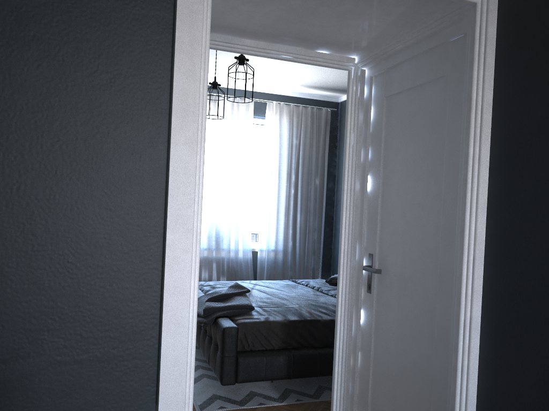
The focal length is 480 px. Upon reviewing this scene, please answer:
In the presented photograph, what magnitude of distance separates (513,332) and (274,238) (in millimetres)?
4815

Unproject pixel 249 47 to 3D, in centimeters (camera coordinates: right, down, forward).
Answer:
(-13, -84, 241)

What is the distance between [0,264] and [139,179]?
1.37 ft

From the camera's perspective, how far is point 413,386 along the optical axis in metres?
2.13

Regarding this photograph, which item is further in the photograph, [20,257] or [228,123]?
[228,123]

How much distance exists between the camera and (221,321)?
11.1 ft

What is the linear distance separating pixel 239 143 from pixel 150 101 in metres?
4.84

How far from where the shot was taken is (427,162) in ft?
6.91

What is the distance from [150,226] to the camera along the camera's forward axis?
1.37 m

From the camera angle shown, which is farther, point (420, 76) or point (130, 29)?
point (420, 76)

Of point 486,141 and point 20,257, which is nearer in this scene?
point 20,257

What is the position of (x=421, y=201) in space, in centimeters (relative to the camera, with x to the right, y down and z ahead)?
(66, -5, 214)

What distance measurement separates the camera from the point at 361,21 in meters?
2.09

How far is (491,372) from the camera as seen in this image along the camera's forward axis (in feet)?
5.49

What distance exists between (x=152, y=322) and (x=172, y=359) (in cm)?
12

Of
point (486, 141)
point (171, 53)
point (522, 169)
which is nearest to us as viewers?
point (171, 53)

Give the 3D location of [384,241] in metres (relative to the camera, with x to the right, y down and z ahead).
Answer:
(0.56, 0.14, 2.40)

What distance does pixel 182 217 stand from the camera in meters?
1.36

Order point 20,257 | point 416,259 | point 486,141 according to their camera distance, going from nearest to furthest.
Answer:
1. point 20,257
2. point 486,141
3. point 416,259

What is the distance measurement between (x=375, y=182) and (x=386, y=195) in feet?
0.38

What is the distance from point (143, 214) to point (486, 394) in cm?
134

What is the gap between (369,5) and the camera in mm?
1926

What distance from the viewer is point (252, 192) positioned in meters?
6.66
